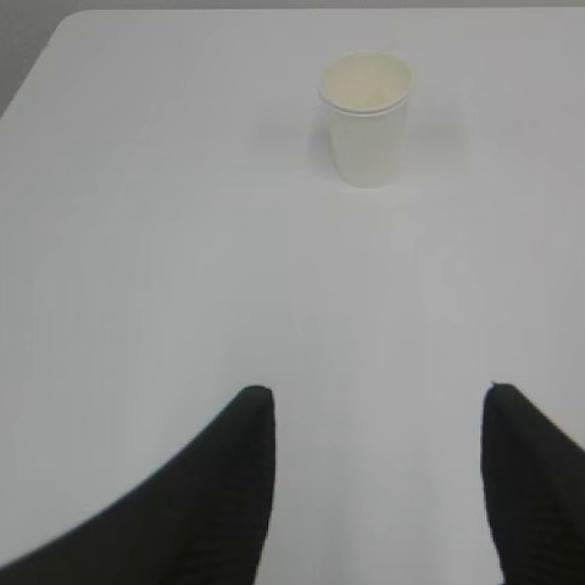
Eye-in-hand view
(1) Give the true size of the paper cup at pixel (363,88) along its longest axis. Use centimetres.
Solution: 10.3
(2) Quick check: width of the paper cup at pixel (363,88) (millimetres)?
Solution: 56
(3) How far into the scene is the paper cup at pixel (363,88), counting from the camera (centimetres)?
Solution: 47.0
